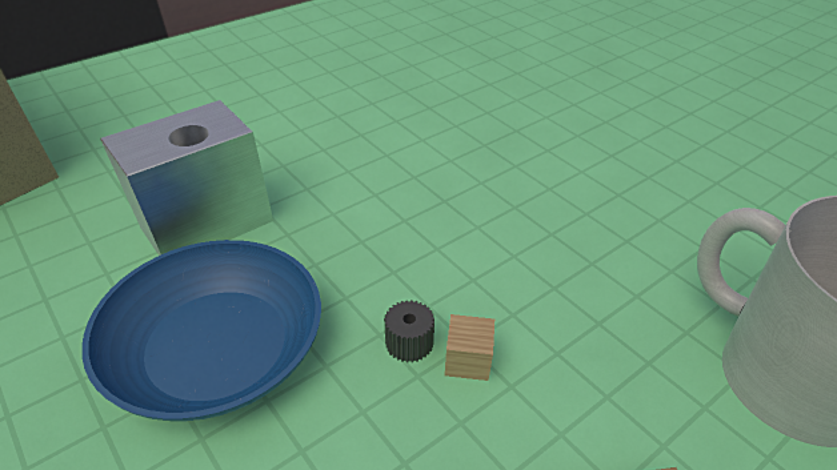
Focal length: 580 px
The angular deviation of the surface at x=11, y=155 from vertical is 0 deg.
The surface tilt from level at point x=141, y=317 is 38 deg.
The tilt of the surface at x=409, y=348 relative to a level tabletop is 89 deg.
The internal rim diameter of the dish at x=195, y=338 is 0.098 meters.
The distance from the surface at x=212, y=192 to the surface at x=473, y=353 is 0.161 meters.
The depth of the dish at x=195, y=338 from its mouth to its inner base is 0.019 meters.
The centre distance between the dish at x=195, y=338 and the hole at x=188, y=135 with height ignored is 0.088 meters.
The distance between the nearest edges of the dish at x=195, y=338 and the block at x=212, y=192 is 0.014 meters.
